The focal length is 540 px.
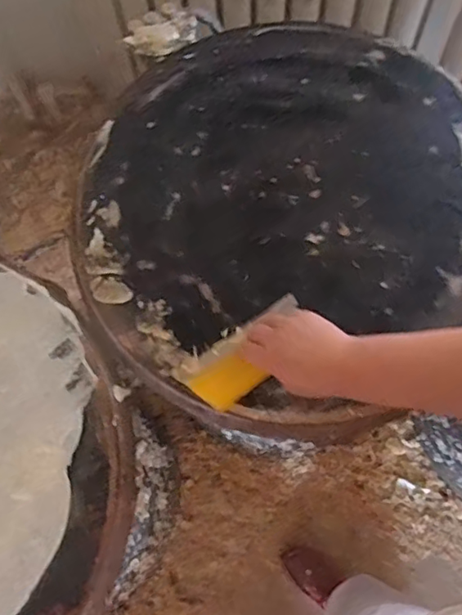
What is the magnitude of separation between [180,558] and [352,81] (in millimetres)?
1034

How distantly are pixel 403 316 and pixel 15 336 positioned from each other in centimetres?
46.9

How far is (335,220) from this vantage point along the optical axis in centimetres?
68.9

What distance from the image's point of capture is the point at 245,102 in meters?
0.767

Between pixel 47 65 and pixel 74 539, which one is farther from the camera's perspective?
pixel 47 65

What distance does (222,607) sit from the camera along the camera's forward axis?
118.0 centimetres

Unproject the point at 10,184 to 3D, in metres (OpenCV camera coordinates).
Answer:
(-0.601, -0.333, 1.538)

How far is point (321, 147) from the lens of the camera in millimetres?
727

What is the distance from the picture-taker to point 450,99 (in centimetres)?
74.7

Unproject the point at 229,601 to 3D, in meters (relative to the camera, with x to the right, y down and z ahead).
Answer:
(-0.004, 0.663, 1.182)

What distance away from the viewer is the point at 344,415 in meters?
0.616

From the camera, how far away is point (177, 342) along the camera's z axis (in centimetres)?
65.7

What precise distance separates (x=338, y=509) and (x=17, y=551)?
0.835 meters

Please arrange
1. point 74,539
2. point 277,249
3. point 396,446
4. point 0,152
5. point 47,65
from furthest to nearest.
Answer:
point 0,152 > point 47,65 > point 396,446 > point 277,249 > point 74,539

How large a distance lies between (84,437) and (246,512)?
732 millimetres

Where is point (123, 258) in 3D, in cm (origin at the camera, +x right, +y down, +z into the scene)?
(-13.5, -6.2, 69.7)

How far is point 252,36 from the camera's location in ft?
2.641

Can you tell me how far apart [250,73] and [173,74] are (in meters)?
0.111

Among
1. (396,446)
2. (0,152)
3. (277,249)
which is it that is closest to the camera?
(277,249)

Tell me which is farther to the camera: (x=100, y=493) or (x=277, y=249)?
(x=277, y=249)

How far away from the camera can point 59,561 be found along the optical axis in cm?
58.3

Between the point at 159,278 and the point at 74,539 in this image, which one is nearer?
the point at 74,539

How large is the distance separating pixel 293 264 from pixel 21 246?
1047 millimetres
